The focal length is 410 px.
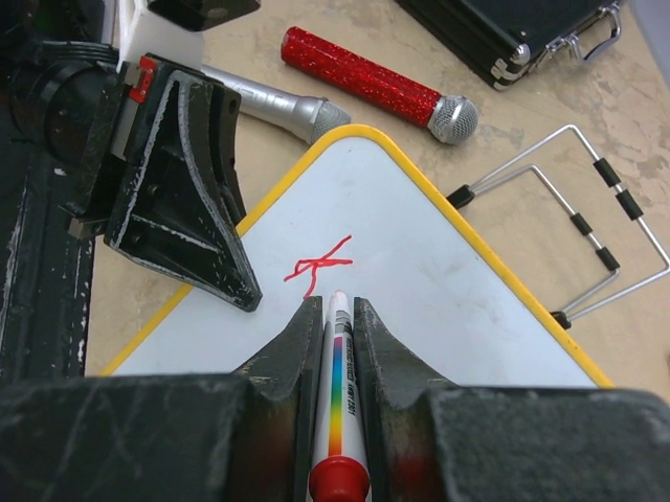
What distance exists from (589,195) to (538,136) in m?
0.09

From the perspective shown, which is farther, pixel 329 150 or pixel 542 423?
pixel 329 150

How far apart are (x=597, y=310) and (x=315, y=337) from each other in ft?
1.35

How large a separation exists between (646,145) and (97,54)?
1.923 feet

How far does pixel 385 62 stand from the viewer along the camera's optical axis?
1.634 ft

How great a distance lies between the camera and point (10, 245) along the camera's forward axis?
360mm

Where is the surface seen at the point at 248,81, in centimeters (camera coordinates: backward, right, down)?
(-42.2, -9.8, -18.2)

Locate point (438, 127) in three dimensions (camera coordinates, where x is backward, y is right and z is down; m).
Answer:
(-0.437, 0.101, -0.139)

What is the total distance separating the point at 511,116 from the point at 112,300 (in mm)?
476

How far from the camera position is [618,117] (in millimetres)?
517

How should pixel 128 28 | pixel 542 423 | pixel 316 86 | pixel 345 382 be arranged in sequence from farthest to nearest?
pixel 316 86 → pixel 128 28 → pixel 345 382 → pixel 542 423

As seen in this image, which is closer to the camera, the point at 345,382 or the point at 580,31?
the point at 345,382

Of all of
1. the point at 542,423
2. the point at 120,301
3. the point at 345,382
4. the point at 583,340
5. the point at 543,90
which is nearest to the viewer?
the point at 542,423

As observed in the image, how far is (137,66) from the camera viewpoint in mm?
182

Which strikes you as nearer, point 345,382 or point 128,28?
point 345,382

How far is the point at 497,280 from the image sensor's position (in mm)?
198

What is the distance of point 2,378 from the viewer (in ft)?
1.06

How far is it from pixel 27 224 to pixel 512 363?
0.41 meters

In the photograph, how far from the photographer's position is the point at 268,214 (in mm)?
219

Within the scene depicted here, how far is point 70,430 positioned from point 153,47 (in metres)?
0.20

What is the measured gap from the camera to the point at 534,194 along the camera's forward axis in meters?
0.46

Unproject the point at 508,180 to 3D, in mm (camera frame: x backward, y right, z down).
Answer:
(-460, 185, -86)

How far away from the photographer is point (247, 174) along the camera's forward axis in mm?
421
